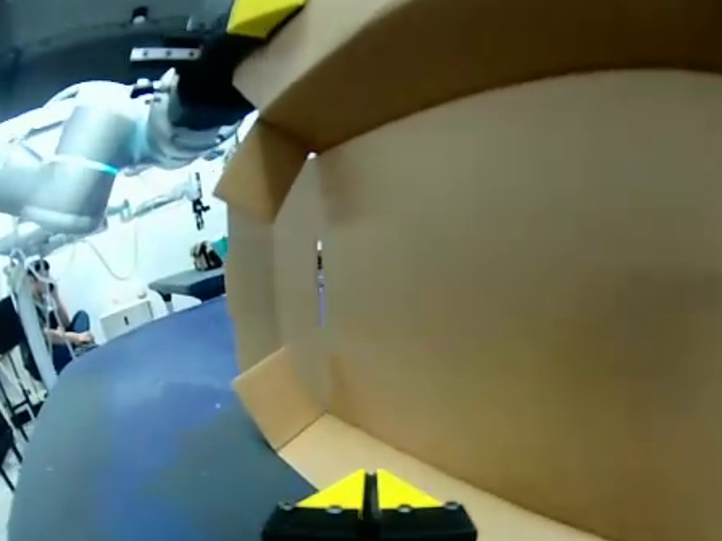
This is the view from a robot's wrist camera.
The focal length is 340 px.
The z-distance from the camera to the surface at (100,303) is 2.215 metres.
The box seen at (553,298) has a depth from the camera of 0.091 metres.
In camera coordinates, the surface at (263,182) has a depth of 0.170 metres.
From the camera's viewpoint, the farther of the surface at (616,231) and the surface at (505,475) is the surface at (505,475).
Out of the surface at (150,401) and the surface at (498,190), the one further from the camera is the surface at (150,401).
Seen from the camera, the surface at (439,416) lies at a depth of 0.123 metres.
